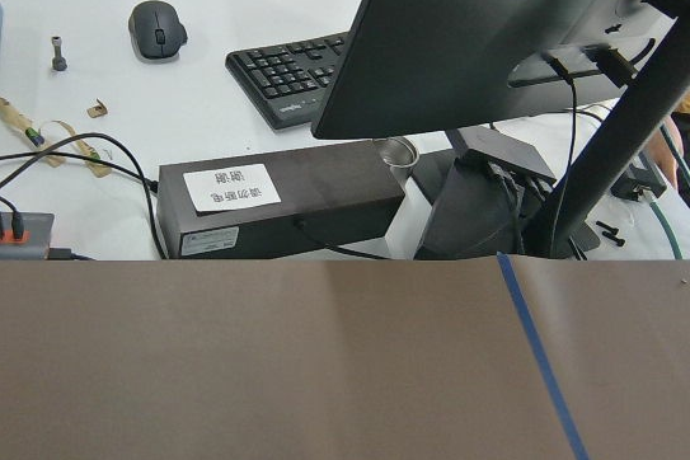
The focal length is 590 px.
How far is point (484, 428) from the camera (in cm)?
39.0
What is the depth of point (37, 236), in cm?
51.0
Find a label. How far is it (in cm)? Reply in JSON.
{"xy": [216, 239], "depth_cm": 51.7}
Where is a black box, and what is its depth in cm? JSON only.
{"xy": [338, 188], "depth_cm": 56.6}
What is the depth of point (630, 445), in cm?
40.3
